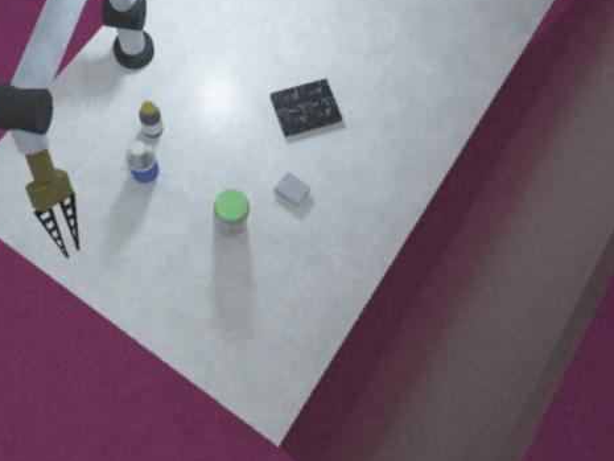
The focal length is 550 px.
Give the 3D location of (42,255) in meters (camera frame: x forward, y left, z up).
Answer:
(1.137, 0.575, -0.056)

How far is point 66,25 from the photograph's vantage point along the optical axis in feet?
2.813

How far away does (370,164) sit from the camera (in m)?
1.315

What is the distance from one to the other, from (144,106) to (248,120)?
10.15 inches

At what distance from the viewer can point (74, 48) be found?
1979mm

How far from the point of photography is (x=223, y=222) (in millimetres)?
1106

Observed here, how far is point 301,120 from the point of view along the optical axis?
4.244 feet

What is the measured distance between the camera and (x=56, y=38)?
33.24 inches

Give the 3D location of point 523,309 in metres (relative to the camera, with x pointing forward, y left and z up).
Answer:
(0.763, -0.270, -0.099)

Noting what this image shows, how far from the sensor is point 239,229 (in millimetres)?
1164

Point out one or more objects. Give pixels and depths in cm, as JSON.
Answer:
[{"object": "jar", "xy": [231, 213], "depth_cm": 109.3}, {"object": "bottle", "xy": [151, 119], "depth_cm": 117.1}, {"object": "box", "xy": [305, 107], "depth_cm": 130.4}]

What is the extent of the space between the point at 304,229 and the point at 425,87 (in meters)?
0.472

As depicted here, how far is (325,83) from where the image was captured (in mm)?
1329

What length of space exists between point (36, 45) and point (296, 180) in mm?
615
